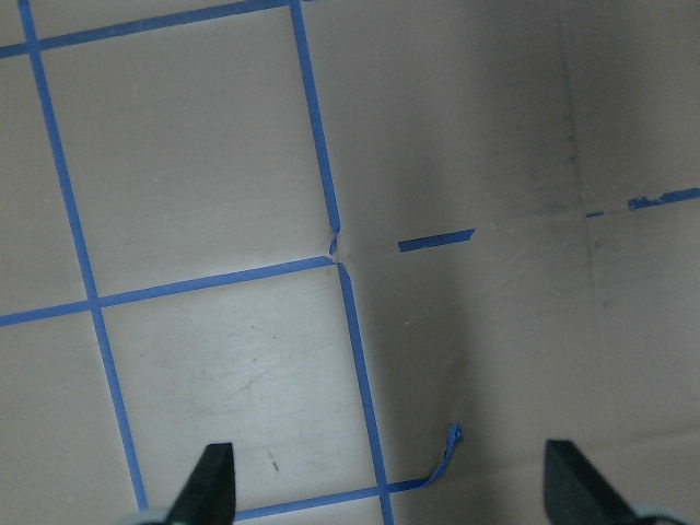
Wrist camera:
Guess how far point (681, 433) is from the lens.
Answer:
roughly 517 mm
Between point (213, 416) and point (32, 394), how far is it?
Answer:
roughly 180 mm
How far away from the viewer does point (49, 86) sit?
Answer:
roughly 466 mm
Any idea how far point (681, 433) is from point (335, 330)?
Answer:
roughly 372 mm
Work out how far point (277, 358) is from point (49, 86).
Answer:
roughly 331 mm
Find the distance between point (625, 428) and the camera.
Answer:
roughly 515 mm
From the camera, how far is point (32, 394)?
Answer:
roughly 499 mm
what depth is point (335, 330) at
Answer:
roughly 498 mm
